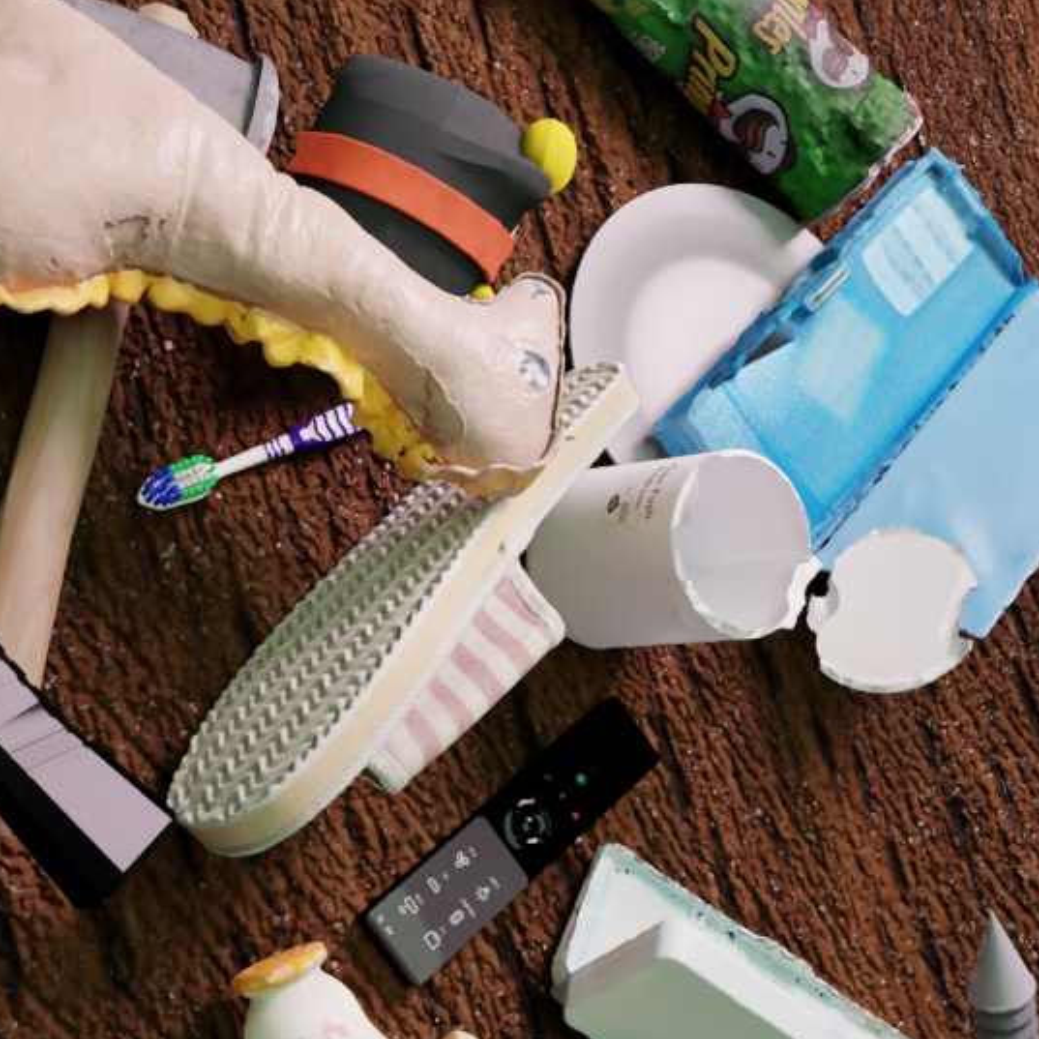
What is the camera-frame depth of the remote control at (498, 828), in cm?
70.8
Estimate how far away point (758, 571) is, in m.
0.66
